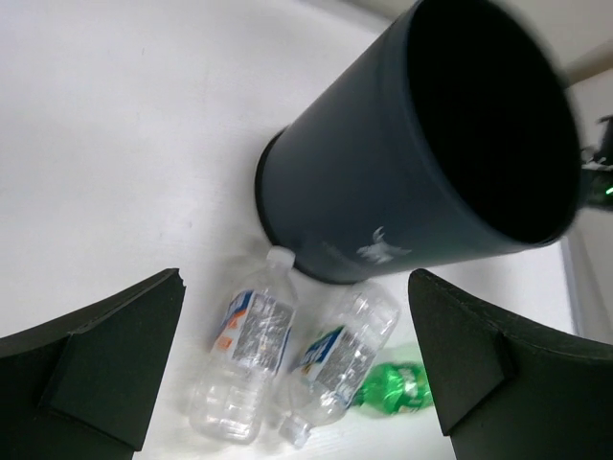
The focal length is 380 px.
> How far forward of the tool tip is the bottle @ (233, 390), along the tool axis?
0.03 m
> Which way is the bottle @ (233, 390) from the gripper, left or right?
Left
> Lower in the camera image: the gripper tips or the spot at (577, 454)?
The spot at (577, 454)
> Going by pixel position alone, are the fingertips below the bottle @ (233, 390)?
No
